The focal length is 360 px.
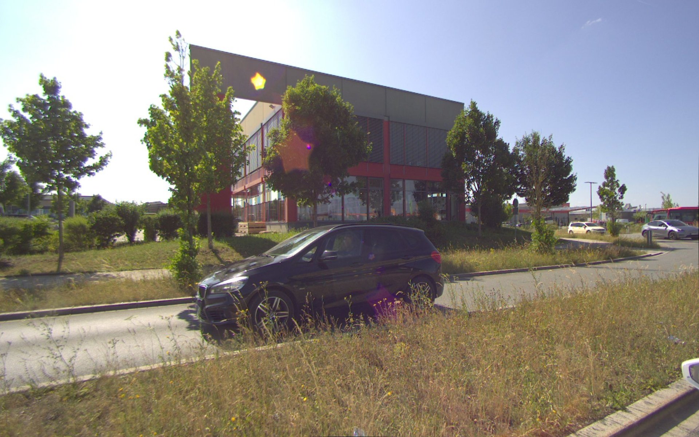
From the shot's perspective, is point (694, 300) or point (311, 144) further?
point (311, 144)

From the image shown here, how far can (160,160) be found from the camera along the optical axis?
8.69m

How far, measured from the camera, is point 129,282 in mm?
8570

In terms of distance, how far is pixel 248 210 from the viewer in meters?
34.6

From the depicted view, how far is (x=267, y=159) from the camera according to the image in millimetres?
16555

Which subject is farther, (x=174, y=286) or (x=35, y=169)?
(x=35, y=169)

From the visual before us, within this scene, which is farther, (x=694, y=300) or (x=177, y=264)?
(x=177, y=264)

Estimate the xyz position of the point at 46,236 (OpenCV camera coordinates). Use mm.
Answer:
(-12290, 594, 14386)

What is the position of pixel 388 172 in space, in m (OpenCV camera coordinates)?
(2.94, -3.81, 29.19)

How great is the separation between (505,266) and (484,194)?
1312cm

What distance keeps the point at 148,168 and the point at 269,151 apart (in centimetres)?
829

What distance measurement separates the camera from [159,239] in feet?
57.1

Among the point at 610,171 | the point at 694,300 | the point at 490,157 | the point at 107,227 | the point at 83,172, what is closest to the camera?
the point at 694,300

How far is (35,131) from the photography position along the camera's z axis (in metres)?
12.0

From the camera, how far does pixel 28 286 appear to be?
8386 mm

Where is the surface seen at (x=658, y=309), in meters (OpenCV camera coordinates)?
(4.51, 1.25, 5.28)

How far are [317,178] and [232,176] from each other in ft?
12.6

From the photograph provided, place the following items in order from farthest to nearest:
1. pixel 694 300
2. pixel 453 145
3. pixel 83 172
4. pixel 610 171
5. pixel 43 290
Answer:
pixel 610 171 → pixel 453 145 → pixel 83 172 → pixel 43 290 → pixel 694 300

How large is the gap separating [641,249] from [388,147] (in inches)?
694

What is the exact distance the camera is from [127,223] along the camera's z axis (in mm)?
18289

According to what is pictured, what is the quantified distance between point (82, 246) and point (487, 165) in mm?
22089

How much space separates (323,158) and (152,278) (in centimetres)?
1071

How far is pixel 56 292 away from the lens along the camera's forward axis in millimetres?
7088
